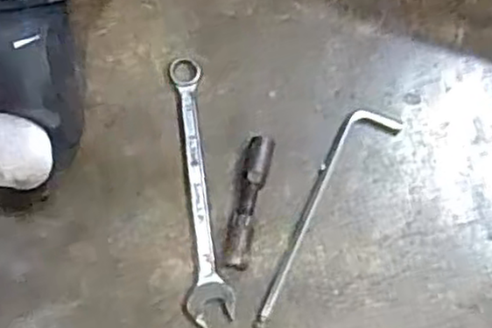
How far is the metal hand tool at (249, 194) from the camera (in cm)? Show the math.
Edge pixels: (262, 135), (233, 268)
Physical size parallel to the image plane ≈ 10.2 cm
Size in pixels = √((262 - 233)² + (268 - 135)²) = 136 px
Focal length ≈ 700 px
Distance from the camera = focal length · physical size / size in pixels = 700 · 10.2 / 136 = 52.5 cm
